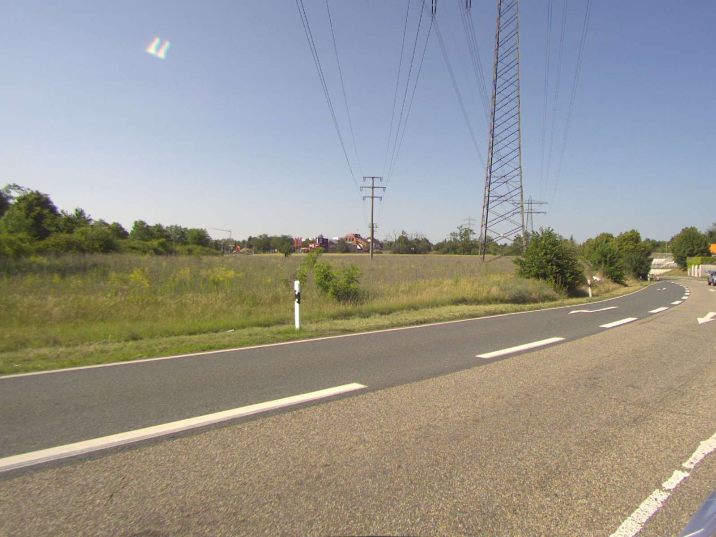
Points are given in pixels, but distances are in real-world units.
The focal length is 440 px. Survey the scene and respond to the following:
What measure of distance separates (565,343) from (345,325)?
5.06m

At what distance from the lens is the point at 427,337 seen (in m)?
9.33

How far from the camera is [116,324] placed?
10.5 meters

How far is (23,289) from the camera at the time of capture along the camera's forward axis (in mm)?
18721

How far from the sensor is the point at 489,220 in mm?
61482

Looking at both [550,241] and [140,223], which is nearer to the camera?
[550,241]

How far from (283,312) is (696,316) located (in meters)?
13.1

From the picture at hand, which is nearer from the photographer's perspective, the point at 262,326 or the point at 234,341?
the point at 234,341

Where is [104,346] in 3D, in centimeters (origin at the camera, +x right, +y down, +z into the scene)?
(-456, 136, 827)

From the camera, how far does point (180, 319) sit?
11549mm

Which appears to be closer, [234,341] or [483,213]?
[234,341]

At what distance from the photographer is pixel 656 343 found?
8.52 meters

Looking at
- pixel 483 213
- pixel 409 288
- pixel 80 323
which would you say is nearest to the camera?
pixel 80 323

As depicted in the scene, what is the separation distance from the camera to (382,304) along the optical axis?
14746 millimetres

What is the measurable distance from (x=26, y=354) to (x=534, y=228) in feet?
90.8

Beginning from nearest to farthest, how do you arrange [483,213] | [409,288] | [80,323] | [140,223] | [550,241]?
1. [80,323]
2. [409,288]
3. [550,241]
4. [483,213]
5. [140,223]

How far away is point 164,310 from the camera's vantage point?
40.2 ft

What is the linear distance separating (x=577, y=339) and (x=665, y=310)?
30.5 feet

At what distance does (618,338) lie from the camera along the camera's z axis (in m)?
9.32

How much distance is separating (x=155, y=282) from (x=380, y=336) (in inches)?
583

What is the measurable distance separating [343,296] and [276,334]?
20.1 feet

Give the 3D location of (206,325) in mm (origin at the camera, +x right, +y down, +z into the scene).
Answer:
(-3473, 1253, 10461)

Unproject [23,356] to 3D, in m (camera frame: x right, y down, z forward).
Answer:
(-5.41, 1.37, 7.48)
